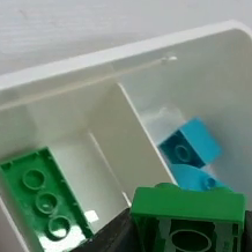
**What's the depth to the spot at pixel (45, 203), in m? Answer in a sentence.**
The spot at pixel (45, 203) has a depth from the camera of 0.275 m.

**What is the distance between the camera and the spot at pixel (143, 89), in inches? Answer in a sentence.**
Seen from the camera, the spot at pixel (143, 89) lies at a depth of 11.5 in.

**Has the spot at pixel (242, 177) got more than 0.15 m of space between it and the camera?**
Yep

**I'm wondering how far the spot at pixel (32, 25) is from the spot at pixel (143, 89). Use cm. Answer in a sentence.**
Measured in 3D, the distance from the spot at pixel (143, 89) to the spot at pixel (32, 25) is 10.0 cm.

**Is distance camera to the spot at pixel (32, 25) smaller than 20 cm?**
Nope

